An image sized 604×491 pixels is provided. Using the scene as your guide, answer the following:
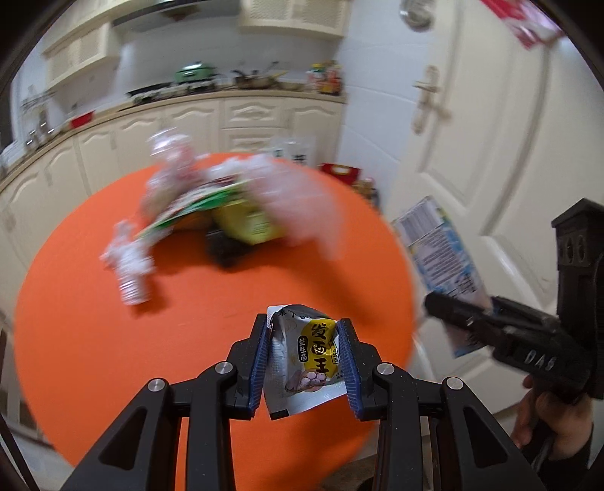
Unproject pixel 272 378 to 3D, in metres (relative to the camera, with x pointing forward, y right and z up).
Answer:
(0.113, -0.015, -0.058)

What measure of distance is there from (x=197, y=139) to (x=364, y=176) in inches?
45.84

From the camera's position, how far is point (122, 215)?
0.329 m

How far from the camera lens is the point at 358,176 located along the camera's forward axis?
1.393m

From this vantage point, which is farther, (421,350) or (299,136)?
(299,136)

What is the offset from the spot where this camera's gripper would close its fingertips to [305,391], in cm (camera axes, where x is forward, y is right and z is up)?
(-1.9, 0.2, -3.0)

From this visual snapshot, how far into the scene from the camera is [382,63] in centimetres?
89.8

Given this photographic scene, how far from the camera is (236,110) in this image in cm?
135.8

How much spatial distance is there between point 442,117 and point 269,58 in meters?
1.788

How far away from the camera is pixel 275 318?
12.4 cm

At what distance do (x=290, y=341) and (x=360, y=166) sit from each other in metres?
1.442

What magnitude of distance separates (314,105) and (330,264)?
1.575 meters

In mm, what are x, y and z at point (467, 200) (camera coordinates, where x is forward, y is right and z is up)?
(485, 412, 156)

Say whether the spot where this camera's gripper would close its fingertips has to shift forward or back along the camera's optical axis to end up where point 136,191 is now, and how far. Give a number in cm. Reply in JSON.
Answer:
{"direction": "forward", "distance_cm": 26.0}

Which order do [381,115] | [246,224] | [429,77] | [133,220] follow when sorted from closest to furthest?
[246,224], [133,220], [429,77], [381,115]

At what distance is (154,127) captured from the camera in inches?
50.20

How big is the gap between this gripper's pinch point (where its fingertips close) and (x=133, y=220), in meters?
0.351

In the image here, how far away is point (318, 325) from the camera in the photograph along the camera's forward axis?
0.403 feet

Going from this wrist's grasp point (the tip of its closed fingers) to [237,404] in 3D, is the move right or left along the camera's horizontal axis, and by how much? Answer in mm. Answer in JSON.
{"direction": "left", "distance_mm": 21}

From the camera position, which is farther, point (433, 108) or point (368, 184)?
point (368, 184)

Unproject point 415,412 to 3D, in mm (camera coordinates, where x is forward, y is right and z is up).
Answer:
(58, 34, -45)

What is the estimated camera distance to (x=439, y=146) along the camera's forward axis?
21.73 inches

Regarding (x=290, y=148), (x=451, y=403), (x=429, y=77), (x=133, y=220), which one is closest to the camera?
(x=451, y=403)

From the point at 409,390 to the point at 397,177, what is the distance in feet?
2.883

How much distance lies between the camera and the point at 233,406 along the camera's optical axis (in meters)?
0.068

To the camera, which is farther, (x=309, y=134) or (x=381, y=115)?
(x=309, y=134)

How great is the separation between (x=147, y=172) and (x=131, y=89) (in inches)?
77.11
